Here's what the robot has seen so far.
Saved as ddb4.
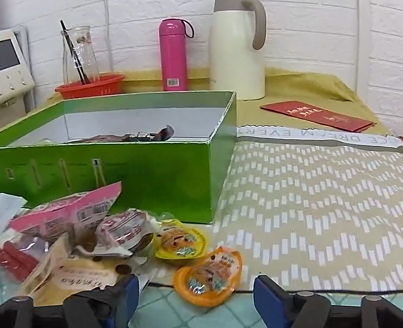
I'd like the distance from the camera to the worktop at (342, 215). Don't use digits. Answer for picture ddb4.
two hundred forty-four millimetres
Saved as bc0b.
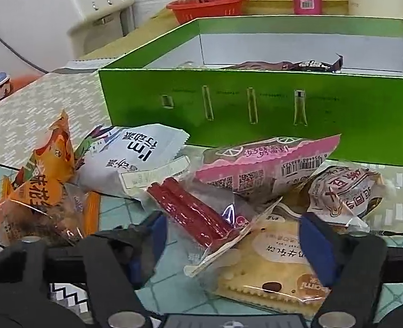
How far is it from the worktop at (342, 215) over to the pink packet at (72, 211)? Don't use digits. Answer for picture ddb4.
two hundred thirteen millimetres
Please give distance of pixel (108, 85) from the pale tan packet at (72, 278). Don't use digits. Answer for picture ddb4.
six hundred sixteen millimetres
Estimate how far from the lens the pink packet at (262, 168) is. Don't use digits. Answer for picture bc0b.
one hundred eighty-six millimetres
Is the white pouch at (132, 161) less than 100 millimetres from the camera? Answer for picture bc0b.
nope
